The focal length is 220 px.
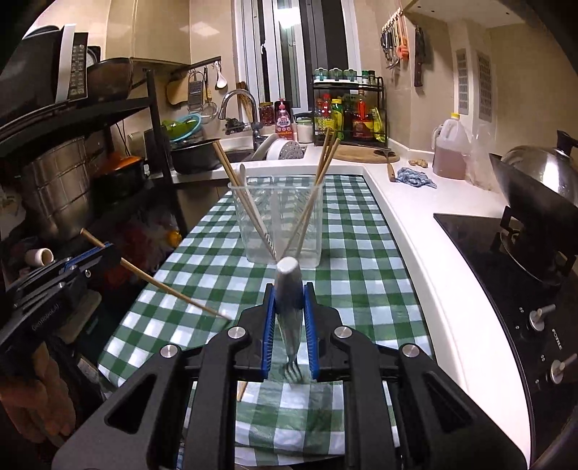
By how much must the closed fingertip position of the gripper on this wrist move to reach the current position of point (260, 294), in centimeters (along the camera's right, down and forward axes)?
(-4.6, 5.6, 21.4)

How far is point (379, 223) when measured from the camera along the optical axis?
506mm

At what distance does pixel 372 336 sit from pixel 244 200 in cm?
27.7

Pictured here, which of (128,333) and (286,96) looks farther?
(286,96)

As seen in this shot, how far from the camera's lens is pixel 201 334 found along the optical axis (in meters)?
0.280

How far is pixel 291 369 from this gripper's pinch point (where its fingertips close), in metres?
0.159

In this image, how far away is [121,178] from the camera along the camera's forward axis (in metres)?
0.637

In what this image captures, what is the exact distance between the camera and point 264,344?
75 millimetres

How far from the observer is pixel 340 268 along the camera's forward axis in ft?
1.265

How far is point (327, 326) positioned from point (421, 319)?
10.62 inches

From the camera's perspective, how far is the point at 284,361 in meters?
0.245

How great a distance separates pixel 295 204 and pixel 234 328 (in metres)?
0.274

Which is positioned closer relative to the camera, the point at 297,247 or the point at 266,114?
the point at 297,247

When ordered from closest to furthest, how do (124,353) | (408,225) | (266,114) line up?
(124,353) → (408,225) → (266,114)

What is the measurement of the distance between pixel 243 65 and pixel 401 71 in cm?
98.7

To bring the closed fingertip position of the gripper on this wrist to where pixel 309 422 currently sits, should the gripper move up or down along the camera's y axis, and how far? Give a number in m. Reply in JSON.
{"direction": "down", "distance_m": 0.161}

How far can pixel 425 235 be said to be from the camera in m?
0.354

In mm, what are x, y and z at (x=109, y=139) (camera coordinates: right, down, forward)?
(-896, -484, 753)

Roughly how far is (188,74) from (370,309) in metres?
1.624

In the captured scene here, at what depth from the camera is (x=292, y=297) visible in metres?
0.108

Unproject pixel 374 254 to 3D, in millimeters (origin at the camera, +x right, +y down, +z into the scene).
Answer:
(165, 35, 407)

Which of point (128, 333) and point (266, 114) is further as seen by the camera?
point (266, 114)

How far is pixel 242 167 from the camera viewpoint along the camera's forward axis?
14.08 inches

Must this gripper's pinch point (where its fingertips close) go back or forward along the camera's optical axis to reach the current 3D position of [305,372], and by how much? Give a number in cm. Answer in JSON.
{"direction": "forward", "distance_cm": 10.1}

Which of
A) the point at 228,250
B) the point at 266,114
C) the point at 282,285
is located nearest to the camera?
the point at 282,285

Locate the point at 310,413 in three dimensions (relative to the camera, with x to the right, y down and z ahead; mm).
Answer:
(23, 192, 183)

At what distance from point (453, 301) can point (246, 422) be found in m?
0.291
